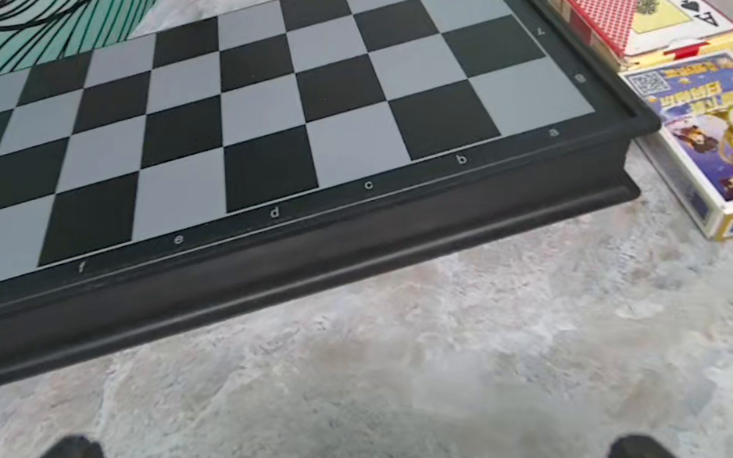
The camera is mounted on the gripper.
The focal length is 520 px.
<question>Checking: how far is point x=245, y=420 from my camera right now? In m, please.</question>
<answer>0.210 m, roughly.</answer>
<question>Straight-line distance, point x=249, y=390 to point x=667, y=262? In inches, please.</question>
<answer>6.9 in</answer>
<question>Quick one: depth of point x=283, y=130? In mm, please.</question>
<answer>The camera is 242 mm from point x=283, y=130.</answer>
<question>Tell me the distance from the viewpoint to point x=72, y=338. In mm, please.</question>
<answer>Its depth is about 232 mm.</answer>
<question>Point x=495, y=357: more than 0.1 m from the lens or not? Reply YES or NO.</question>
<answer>YES</answer>
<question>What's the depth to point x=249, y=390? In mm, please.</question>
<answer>217 mm from the camera.</answer>
